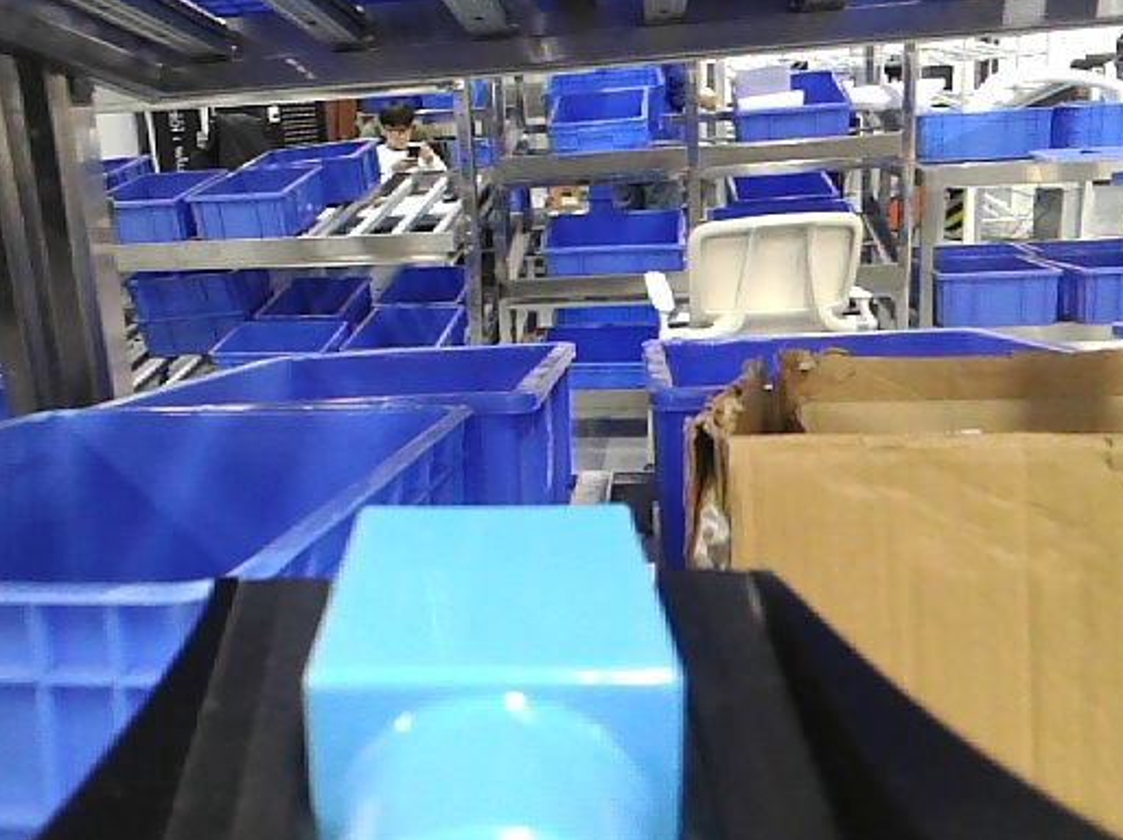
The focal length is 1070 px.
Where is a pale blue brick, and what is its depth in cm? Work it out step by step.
Location: (493, 637)
Endpoints: (307, 713), (684, 713)
Apparent size = 684 - 307 = 377 px
True size ~ 3.0 cm
Depth = focal length * true size / apparent size = 1070 * 3.0 / 377 = 8.5 cm
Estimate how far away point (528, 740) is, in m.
0.083
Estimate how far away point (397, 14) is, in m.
1.063
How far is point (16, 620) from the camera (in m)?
0.341
